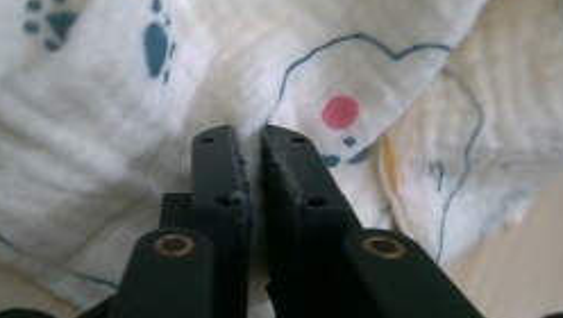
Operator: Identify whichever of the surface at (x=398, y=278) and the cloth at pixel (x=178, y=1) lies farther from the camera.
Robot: the cloth at pixel (x=178, y=1)
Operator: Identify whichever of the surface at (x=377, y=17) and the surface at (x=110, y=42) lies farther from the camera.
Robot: the surface at (x=377, y=17)
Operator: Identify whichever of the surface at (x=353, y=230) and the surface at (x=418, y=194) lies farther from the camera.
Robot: the surface at (x=418, y=194)
